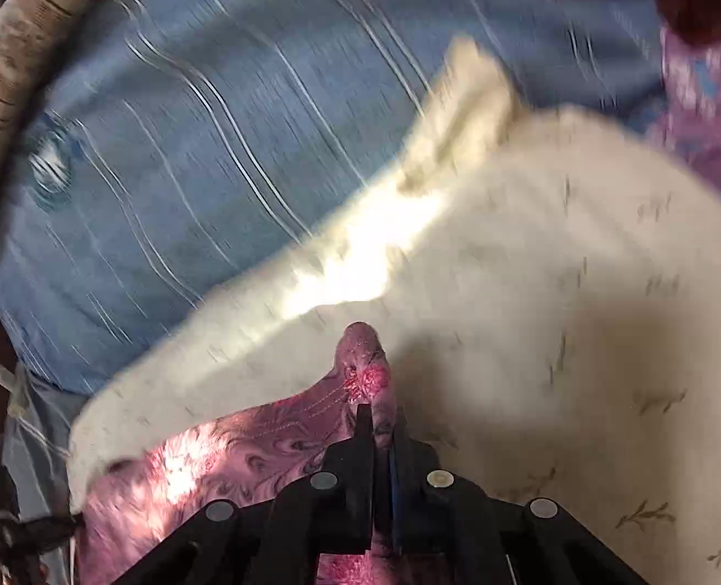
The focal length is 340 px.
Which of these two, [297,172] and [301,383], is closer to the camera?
[301,383]

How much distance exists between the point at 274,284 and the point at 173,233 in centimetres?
14.4

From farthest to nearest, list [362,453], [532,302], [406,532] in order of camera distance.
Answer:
1. [532,302]
2. [362,453]
3. [406,532]

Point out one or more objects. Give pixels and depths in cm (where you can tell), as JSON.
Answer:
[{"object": "blue striped bedsheet", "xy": [204, 131], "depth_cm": 26.6}, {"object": "cream pillow", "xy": [616, 333], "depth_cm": 11.3}, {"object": "striped bolster", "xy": [3, 87]}]

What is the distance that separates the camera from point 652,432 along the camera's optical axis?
0.272 feet

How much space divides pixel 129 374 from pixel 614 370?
0.480 m

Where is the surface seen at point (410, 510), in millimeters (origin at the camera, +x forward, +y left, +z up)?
(67, -12, -52)

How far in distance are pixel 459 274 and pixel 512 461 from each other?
101 millimetres

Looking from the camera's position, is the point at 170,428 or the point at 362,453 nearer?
the point at 362,453

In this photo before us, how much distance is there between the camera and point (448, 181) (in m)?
0.221

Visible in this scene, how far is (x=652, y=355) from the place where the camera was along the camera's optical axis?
0.098 metres

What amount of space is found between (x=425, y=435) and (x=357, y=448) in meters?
0.056

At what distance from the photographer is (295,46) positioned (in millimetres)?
220

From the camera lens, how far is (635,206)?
129 mm

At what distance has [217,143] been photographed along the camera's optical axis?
27.0 cm

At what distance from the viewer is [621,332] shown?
0.366 ft

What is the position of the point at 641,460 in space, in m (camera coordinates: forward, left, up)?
(0.080, -0.104, -0.059)

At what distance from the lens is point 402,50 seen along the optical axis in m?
0.212
